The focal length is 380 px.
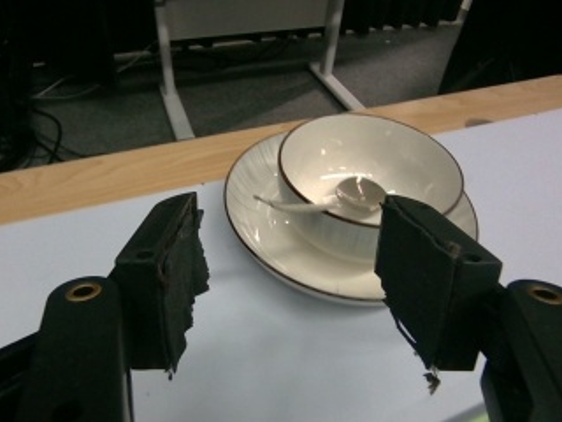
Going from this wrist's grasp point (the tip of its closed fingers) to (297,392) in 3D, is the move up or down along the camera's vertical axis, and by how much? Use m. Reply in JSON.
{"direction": "down", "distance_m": 0.093}

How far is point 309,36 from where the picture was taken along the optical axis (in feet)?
7.19

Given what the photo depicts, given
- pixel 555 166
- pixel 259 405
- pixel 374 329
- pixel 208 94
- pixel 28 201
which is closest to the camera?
pixel 259 405

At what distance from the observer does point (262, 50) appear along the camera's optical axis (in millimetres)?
2042

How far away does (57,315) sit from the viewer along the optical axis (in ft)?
0.20

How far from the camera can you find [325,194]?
0.943 feet

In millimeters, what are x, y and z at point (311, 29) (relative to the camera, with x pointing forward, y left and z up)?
(2085, -164, 990)

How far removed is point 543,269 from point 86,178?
0.39 m

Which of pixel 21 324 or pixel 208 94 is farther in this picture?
pixel 208 94

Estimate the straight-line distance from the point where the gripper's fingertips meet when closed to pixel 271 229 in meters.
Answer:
0.17

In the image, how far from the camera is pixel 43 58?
1.71m

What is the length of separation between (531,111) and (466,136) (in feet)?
0.53

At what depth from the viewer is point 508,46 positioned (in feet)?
4.34

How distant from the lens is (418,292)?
0.09m

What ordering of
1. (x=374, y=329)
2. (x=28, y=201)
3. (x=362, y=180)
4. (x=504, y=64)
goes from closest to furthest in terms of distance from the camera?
(x=374, y=329), (x=362, y=180), (x=28, y=201), (x=504, y=64)

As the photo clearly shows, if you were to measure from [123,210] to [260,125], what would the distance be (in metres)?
1.27

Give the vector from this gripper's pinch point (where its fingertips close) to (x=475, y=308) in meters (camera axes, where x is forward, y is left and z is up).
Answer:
(-0.037, -0.036, -0.012)

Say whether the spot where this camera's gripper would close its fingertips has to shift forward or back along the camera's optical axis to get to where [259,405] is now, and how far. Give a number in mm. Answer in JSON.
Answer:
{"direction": "forward", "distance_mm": 90}

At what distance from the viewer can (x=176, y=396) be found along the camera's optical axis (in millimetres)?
203

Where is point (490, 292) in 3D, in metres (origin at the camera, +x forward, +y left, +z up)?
(0.076, -0.040, -0.016)

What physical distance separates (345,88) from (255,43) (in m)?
0.71

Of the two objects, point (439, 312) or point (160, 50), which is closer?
point (439, 312)

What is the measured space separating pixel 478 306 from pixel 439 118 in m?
0.45

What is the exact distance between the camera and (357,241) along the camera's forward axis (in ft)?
0.71

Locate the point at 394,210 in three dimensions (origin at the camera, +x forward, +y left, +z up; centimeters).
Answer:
(9.6, -2.8, 0.0)

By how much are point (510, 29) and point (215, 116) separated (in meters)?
1.07

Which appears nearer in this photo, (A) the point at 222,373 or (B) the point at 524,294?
(B) the point at 524,294
